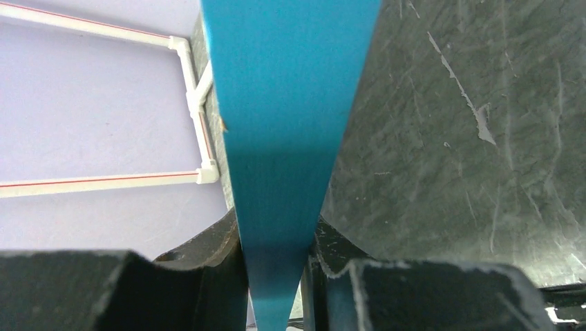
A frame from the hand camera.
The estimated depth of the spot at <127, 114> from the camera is 26.0 inches.
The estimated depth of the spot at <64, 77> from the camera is 24.4 inches.
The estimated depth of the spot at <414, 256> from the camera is 11.2 inches.
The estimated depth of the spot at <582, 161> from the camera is 7.3 inches.
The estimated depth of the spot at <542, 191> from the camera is 8.0 inches.
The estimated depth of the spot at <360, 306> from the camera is 1.4 inches.
